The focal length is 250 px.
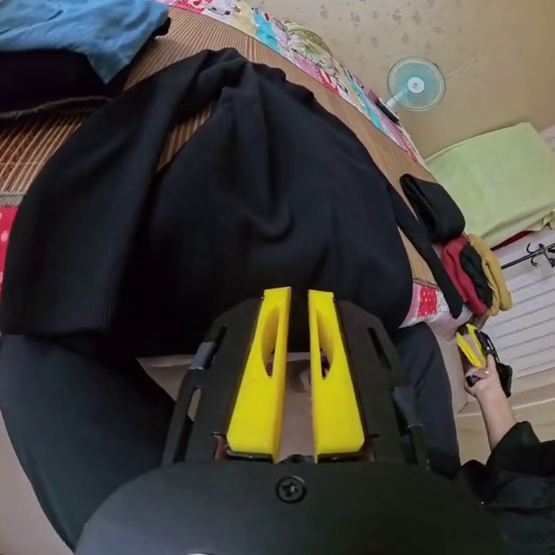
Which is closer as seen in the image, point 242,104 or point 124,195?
point 124,195

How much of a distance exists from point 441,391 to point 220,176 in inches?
21.01

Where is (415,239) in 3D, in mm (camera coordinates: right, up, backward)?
(350, 102, -569)

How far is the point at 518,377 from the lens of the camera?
147.3cm

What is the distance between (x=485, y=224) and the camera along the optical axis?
63.01 inches

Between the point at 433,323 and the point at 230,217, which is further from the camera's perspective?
the point at 433,323

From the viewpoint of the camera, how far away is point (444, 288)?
22.74 inches

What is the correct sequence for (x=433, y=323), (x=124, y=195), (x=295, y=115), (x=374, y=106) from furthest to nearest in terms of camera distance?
(x=374, y=106) > (x=433, y=323) > (x=295, y=115) > (x=124, y=195)

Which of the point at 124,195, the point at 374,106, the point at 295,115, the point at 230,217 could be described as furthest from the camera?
the point at 374,106

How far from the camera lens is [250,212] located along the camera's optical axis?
0.863 feet

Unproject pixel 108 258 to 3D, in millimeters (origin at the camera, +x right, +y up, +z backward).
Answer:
(-123, 16, -157)

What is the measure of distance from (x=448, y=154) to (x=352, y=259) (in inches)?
96.73

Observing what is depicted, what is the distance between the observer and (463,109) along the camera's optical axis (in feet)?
4.76

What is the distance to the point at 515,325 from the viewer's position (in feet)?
5.26

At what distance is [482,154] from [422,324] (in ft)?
7.45

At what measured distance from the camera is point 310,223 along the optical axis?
31.7cm

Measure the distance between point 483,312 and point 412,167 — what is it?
75.4cm

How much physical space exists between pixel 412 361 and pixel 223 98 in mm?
580

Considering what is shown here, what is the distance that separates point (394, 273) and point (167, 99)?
41.6 centimetres

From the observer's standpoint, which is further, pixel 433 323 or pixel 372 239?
pixel 433 323

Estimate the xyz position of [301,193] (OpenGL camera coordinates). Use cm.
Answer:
(3.1, 11.6, -32.9)

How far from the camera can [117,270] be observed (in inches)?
6.24

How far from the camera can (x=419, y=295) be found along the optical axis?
497 millimetres
